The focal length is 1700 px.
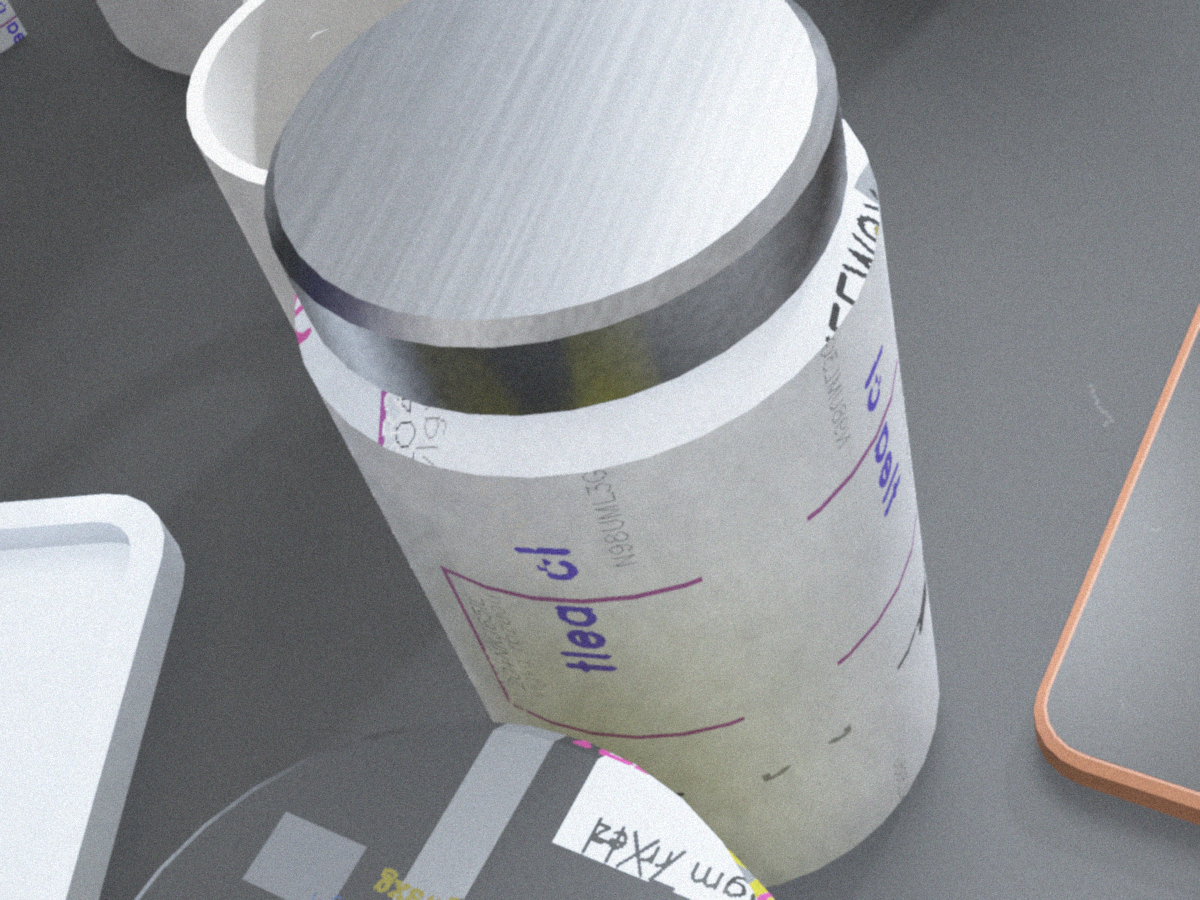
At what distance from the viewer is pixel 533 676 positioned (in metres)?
0.223

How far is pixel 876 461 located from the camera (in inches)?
8.33

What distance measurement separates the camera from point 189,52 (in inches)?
17.06

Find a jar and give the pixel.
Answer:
[630,389]

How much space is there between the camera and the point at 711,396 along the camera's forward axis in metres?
0.183

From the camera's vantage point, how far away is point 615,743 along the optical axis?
231mm

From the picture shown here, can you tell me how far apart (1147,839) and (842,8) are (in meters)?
0.221

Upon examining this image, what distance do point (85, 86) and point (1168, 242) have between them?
0.929 ft

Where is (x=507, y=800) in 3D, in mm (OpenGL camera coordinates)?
(-10, -38, -182)

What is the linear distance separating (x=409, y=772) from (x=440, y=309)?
52mm

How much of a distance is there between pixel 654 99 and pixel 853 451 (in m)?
0.049

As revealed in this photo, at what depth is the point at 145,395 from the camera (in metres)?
0.374

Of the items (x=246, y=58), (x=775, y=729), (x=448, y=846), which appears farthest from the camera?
(x=246, y=58)

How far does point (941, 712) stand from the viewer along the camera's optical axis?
0.283 metres

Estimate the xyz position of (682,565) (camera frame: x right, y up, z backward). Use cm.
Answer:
(1.0, -1.4, -19.8)

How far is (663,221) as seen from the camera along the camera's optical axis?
17.6 cm

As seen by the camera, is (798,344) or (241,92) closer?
(798,344)

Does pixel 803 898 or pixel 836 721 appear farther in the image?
pixel 803 898
